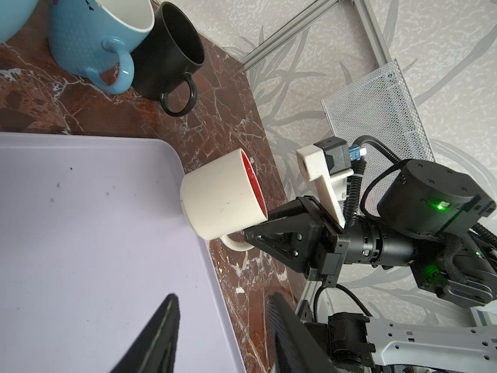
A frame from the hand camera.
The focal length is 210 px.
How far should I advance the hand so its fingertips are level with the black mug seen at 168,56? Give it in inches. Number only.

10.0

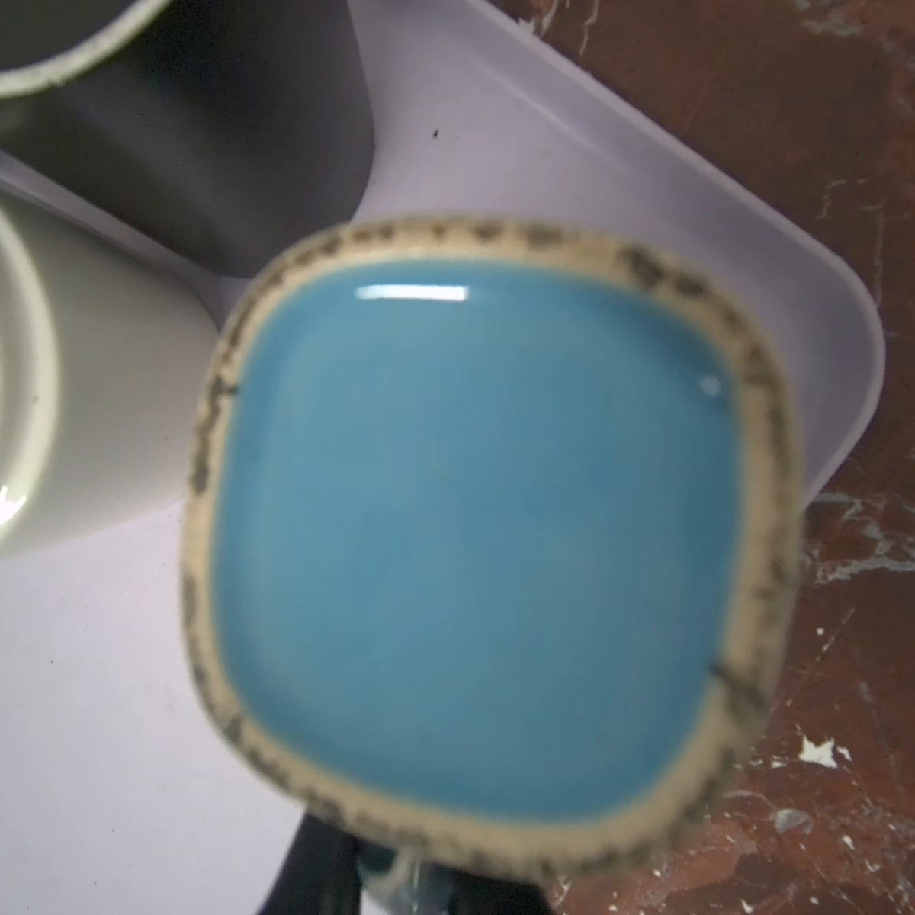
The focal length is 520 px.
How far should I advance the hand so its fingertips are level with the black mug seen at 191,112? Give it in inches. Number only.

1.6

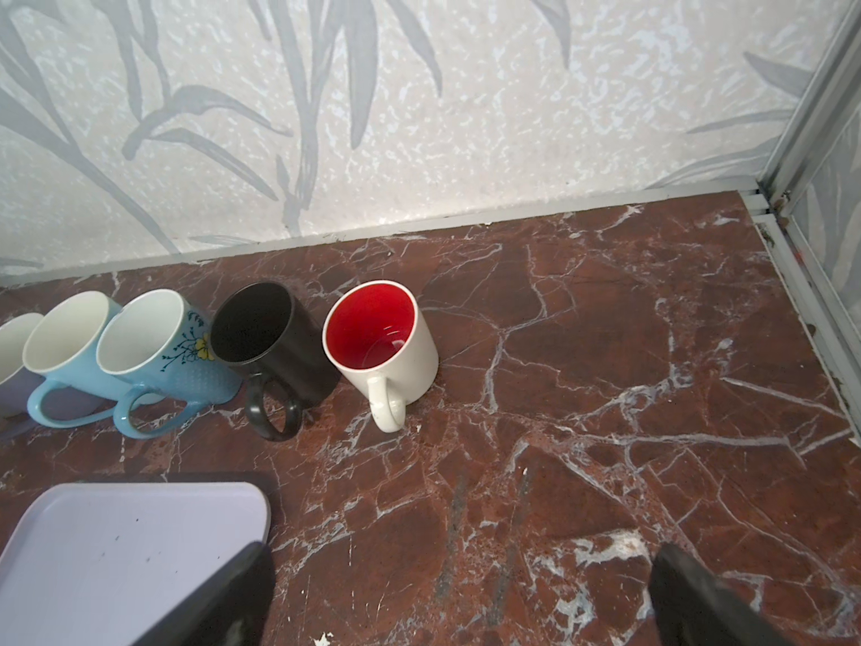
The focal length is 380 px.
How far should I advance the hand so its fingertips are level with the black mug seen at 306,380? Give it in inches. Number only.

9.5

